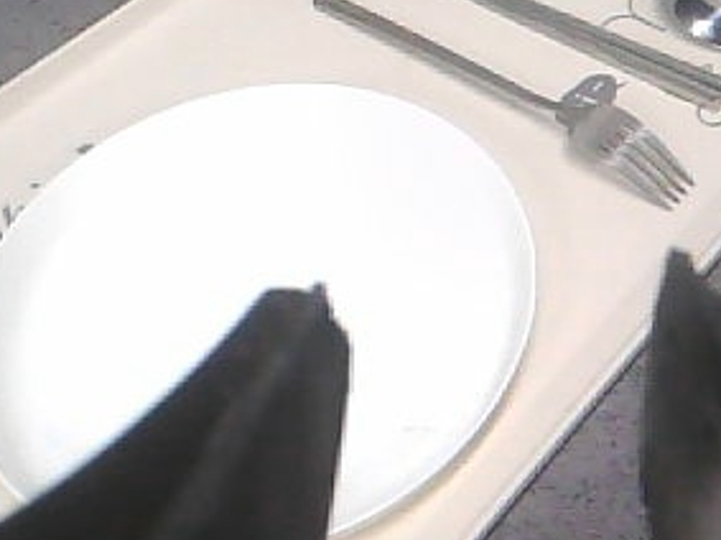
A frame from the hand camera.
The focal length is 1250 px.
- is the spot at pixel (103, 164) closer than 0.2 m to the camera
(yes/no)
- no
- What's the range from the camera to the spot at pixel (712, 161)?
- about 0.445 m
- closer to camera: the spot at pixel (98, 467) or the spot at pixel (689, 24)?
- the spot at pixel (98, 467)
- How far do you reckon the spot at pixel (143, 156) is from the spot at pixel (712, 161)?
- about 0.207 m
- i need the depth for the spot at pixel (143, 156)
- about 0.465 m
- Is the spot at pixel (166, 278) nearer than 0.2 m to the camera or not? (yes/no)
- no
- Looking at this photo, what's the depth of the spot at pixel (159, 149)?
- about 0.466 m
